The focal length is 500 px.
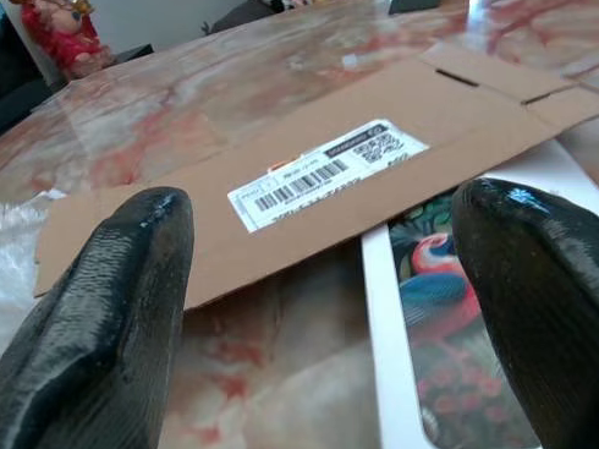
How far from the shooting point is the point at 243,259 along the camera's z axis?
22.7cm

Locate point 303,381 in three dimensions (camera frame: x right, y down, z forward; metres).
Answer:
(0.001, 0.063, 0.198)

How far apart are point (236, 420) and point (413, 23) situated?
0.496 metres

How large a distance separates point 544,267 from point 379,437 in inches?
4.74

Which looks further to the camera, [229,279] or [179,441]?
[229,279]

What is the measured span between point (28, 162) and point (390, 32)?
18.05 inches

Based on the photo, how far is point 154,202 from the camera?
0.271ft

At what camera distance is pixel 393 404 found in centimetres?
15.8

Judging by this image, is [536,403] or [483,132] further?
[483,132]

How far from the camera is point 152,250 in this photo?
70mm

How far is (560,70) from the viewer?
14.17 inches

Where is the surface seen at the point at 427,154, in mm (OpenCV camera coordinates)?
(60, -33, 240)

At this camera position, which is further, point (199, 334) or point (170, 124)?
point (170, 124)

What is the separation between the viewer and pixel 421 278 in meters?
0.196

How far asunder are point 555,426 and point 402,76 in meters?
0.284

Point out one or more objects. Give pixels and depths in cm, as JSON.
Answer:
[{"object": "white printed card", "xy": [450, 362], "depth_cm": 16.1}]

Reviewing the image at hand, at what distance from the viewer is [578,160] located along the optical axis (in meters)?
0.268

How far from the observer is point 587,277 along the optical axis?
64mm
